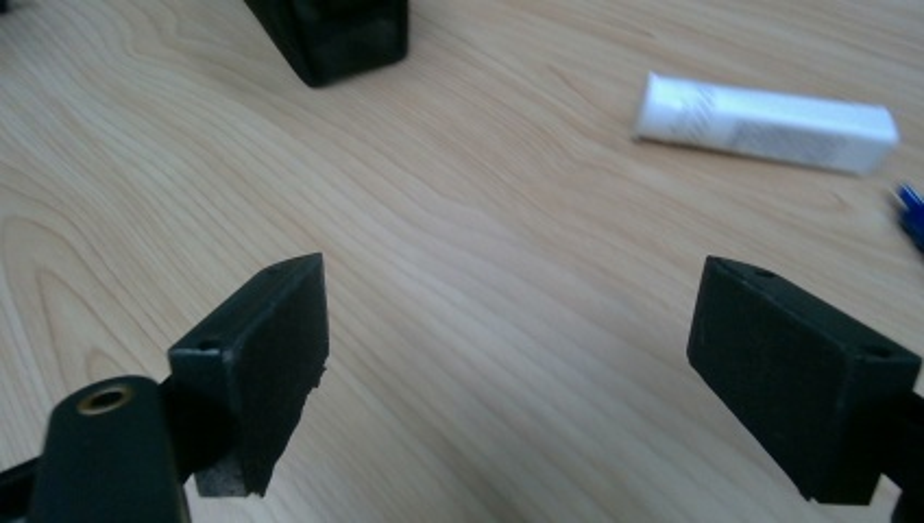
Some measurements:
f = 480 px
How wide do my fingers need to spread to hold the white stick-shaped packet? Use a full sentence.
The white stick-shaped packet is roughly 2.5 centimeters across.
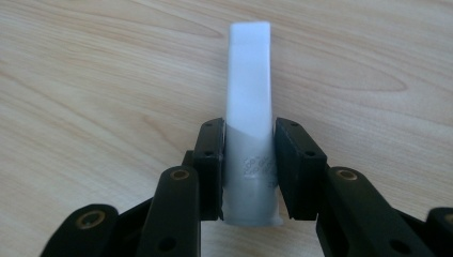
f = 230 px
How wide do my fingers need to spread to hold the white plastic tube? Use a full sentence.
The white plastic tube is roughly 1.9 centimeters across.
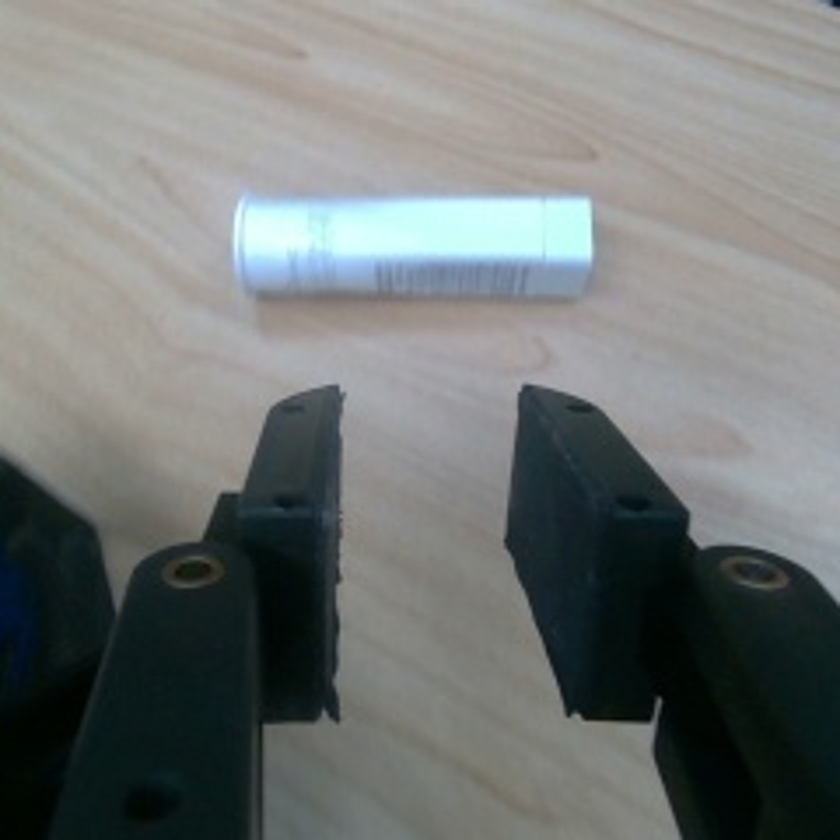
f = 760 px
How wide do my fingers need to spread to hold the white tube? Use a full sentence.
The white tube is roughly 2.4 centimeters across.
